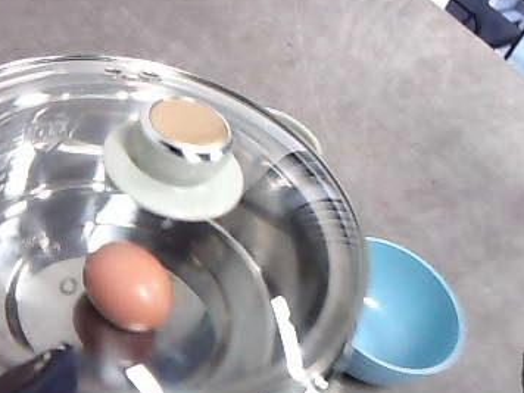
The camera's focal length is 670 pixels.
Prompt: can u tell if the brown egg at (128,286) is left or right of gripper
Response: left

Prompt: How far does the hand have to reach forward to get level with the brown egg at (128,286)? No need to be exact.
Response: 22 centimeters

